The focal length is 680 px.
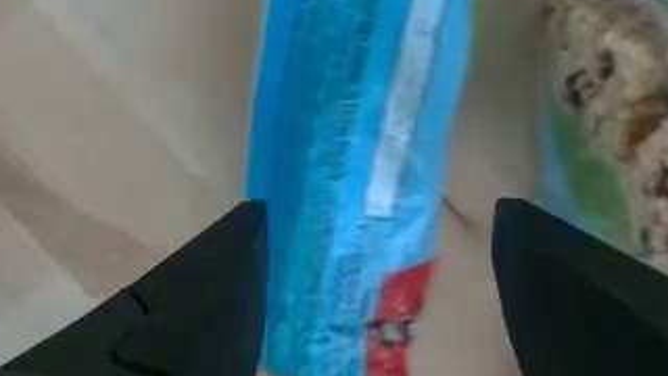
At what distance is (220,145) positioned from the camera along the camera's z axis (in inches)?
5.48

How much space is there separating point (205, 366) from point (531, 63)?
8.1 cm

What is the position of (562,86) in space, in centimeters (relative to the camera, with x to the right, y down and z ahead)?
(3.6, -1.6, 10.7)

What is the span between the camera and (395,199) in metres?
0.108

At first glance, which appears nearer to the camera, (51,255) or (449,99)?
(449,99)

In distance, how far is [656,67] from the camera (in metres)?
0.101

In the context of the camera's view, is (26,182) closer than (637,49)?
No

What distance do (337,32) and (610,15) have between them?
0.041 meters

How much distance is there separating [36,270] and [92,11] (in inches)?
2.59

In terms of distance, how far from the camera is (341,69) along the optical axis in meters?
0.100

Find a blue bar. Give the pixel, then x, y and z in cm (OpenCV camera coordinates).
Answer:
(370,124), at (0.5, -1.0, 10.3)

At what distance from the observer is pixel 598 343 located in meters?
0.078

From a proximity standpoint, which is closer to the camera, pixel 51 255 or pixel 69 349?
pixel 69 349

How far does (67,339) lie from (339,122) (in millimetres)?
52

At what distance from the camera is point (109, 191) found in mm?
149

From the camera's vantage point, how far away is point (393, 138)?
104 mm

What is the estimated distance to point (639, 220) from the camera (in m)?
0.109

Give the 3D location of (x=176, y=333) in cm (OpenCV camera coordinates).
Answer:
(-1.5, 1.4, 6.6)
